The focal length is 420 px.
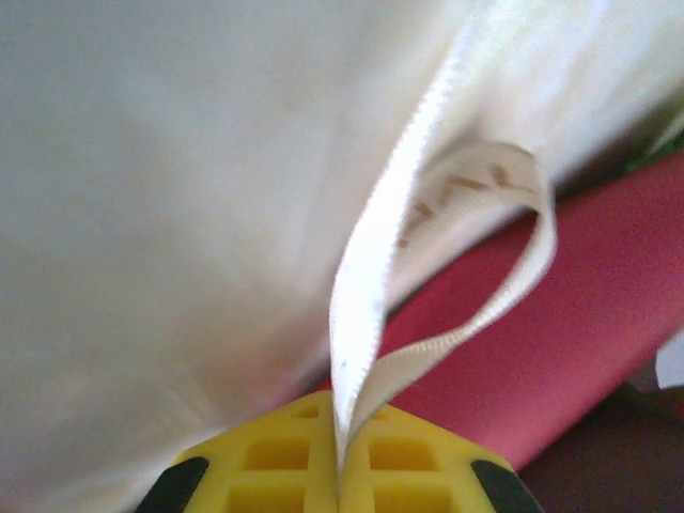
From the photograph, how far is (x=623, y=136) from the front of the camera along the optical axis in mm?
124

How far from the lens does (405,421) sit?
0.074m

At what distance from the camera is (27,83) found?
0.023 meters

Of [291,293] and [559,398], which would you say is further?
[559,398]

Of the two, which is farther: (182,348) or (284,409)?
(284,409)

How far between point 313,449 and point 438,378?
42 millimetres

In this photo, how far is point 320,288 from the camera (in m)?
0.070

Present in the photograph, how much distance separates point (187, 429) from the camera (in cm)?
8.0

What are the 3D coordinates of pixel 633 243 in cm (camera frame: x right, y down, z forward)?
(7.8, -0.4, 10.9)

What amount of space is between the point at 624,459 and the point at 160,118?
0.426 feet

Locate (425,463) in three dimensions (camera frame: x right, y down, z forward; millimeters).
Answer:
(14, 32, 66)

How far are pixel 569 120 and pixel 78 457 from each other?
10.6 cm

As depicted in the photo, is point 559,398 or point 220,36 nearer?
point 220,36

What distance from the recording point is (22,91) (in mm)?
23

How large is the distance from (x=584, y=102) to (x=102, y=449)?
0.107 meters

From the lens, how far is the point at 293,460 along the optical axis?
0.235ft

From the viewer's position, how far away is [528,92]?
0.065 m
